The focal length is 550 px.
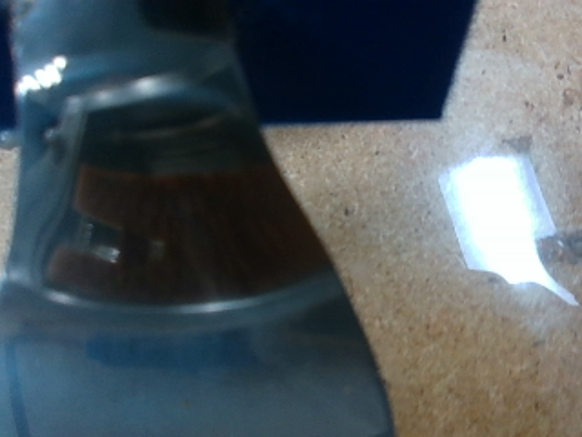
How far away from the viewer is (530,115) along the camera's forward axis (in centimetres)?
20.4

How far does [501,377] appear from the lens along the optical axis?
187 mm

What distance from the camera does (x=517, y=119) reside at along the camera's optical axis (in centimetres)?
20.4

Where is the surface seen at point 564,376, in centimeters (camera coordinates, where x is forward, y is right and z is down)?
(18.6, 8.8, 5.3)

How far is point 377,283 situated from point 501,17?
111mm

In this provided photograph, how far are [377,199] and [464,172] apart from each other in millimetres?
33

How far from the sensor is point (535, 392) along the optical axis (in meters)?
0.19

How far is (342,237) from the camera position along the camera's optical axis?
19.9 centimetres

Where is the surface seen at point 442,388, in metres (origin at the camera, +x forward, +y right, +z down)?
(0.187, 0.048, 0.058)

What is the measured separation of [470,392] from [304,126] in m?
0.11

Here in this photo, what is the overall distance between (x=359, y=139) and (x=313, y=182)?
2.4 centimetres

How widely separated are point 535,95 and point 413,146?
4.8 cm

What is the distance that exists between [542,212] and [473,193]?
0.080 ft

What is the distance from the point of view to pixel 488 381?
18.7 centimetres

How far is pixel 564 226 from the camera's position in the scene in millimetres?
196

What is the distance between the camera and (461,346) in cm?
19.0

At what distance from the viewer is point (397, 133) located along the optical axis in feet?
0.68

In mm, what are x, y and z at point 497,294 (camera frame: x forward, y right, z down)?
(193, 68, 27)
